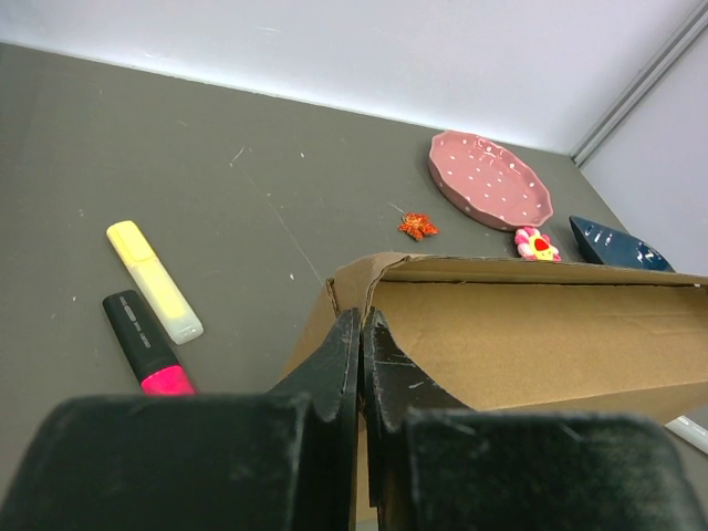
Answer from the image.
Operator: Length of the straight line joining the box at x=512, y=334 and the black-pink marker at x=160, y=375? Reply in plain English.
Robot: Straight line: 223 mm.
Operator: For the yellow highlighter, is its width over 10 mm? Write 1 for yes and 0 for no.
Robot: 1
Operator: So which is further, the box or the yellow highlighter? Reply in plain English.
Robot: It's the yellow highlighter.
